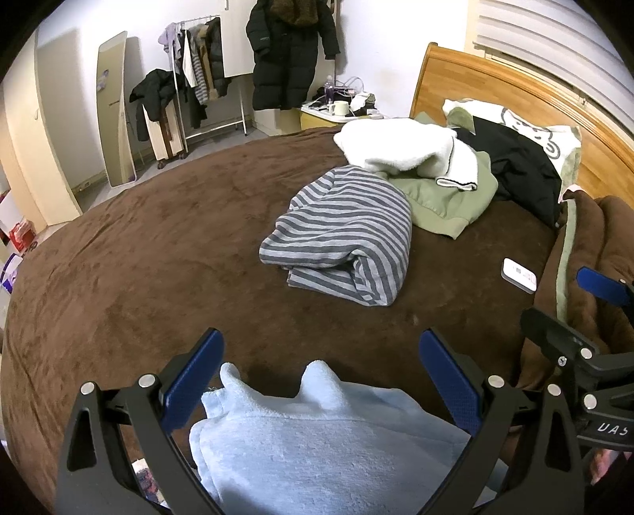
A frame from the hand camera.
- Is the striped grey sweater at (342, 238) narrow enough to fit in a gripper that opens to 49 cm? Yes or no?
- Yes
- Should the headboard at (450, 74) be slid right or left to be centred horizontally, assuming the camera doesn't move?
- Left
- Is the headboard at (450, 74) closer to the camera or farther from it than the striped grey sweater at (342, 238)?
- Farther
